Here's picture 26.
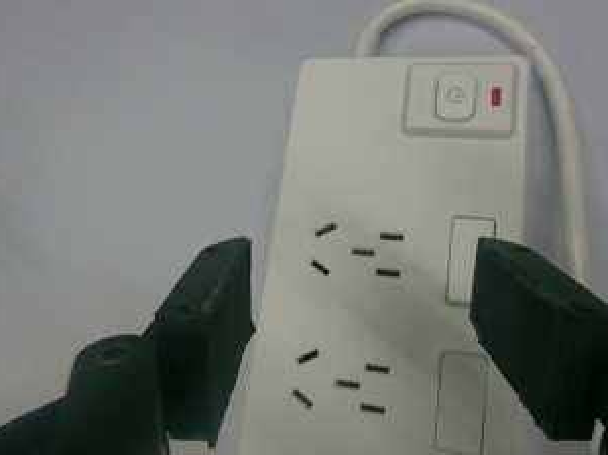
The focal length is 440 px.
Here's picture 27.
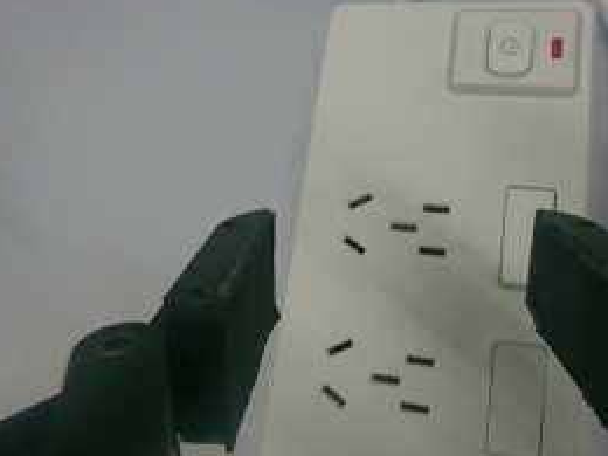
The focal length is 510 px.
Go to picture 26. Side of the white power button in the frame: right.
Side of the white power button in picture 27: right.
